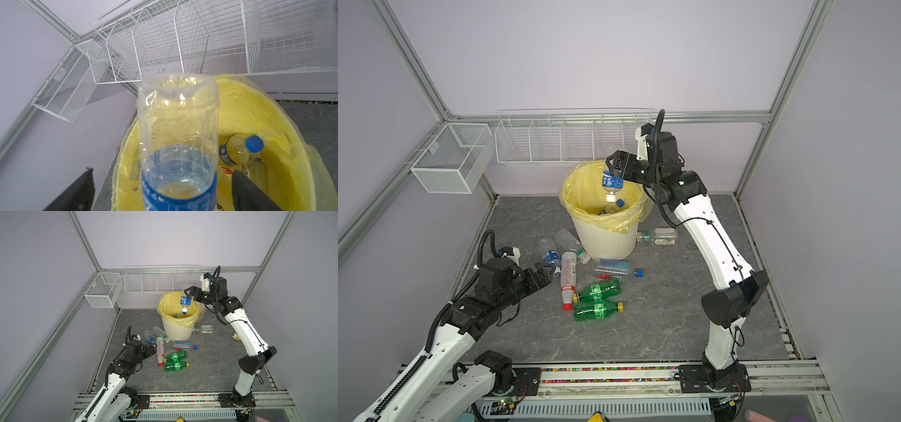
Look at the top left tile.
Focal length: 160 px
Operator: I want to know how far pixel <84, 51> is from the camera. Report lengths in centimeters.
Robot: 59.1 cm
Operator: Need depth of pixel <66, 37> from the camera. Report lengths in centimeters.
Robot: 58.7 cm
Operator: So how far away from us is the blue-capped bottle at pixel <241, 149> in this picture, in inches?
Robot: 14.8 in
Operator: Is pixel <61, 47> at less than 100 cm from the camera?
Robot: yes
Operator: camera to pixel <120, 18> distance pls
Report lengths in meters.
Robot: 0.410 m
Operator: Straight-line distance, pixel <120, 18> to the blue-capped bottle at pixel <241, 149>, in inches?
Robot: 17.2 in
